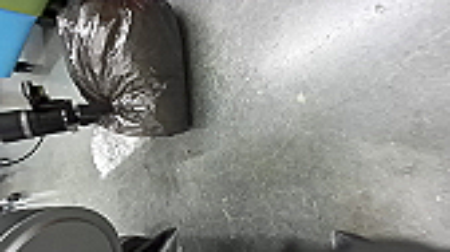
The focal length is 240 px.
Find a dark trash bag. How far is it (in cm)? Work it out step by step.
Pixel: (121, 36)
Endpoints: (70, 68), (183, 68)
Size in pixels = 183 - 70 = 113 px
Physical size ≈ 22.0 cm
Distance = focal length · physical size / size in pixels = 240 · 22.0 / 113 = 46.7 cm
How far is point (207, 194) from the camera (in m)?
0.552
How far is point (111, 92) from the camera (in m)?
0.470
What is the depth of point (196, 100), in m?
0.560
